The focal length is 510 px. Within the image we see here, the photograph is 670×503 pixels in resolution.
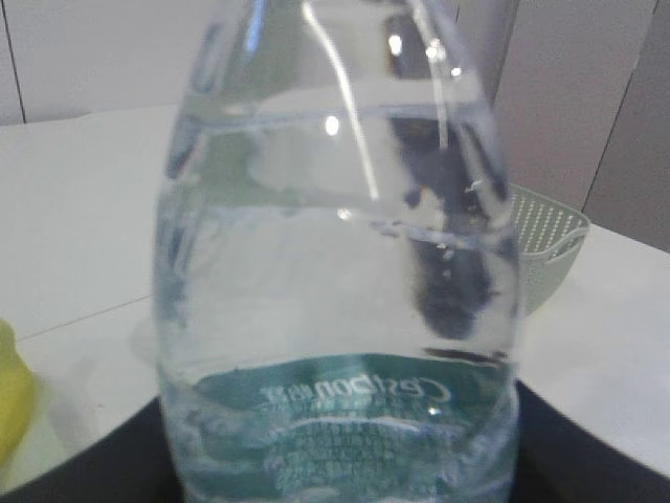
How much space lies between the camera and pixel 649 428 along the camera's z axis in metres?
0.396

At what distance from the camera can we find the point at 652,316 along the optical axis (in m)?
0.533

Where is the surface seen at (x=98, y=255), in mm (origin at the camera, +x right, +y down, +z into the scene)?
(-246, 22, 539)

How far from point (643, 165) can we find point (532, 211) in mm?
1301

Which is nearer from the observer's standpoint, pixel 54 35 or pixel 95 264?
pixel 95 264

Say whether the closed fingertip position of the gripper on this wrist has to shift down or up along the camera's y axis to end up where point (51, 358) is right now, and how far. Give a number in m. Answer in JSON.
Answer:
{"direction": "down", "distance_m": 0.065}

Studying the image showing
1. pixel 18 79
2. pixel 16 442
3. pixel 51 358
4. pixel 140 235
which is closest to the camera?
pixel 16 442

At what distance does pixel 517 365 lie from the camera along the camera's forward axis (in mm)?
446

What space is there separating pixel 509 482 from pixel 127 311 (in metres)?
0.441

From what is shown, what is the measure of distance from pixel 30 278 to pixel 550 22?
5.258 feet

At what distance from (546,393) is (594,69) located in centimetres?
142.7

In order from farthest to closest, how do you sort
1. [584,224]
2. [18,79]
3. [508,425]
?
1. [18,79]
2. [584,224]
3. [508,425]

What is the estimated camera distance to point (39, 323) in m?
0.439

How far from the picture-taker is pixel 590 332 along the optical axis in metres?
0.498

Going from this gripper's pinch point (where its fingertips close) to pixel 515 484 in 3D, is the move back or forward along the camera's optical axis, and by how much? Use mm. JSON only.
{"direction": "back", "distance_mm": 45}

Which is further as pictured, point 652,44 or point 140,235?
point 652,44

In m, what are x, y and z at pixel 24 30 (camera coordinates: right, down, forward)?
(-0.493, -0.323, 0.823)

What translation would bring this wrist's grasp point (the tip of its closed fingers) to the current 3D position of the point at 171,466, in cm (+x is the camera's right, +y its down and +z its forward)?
(-2.5, 0.0, -5.0)

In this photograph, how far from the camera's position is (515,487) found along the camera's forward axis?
0.075 metres

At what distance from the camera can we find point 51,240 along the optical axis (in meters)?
0.554

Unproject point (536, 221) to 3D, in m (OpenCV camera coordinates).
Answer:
(0.219, -0.014, 0.564)

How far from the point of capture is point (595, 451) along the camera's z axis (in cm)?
7.3

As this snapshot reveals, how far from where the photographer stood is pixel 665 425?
0.400m

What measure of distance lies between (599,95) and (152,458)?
1.771 m

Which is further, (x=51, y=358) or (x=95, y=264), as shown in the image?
(x=95, y=264)

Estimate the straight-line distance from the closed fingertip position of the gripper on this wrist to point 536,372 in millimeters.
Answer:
372

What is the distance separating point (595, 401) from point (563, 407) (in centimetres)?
2.9
